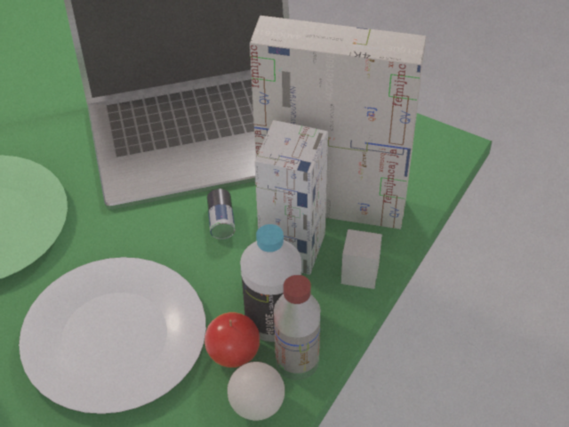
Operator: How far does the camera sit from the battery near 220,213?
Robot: Somewhere near 1.24 m.
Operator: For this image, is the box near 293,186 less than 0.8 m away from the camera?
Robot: no
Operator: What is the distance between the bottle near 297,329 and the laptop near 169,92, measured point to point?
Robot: It comes to 0.54 m.
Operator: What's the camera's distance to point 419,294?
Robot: Estimated at 2.22 m.
